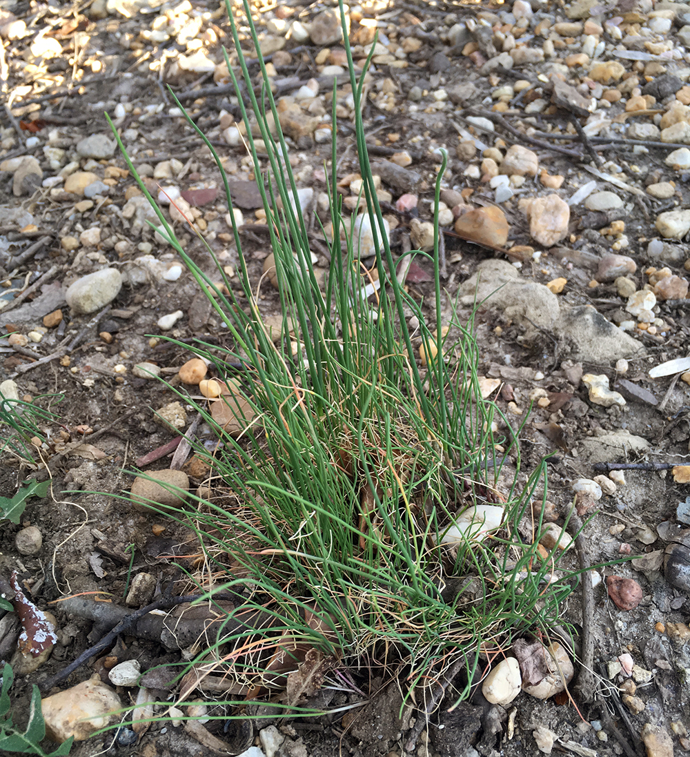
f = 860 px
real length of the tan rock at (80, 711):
3.3 centimetres
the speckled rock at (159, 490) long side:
3.1 centimetres
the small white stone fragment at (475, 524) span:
3.1 centimetres
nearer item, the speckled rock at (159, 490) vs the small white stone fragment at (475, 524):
the small white stone fragment
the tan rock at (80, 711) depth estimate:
36.1 centimetres
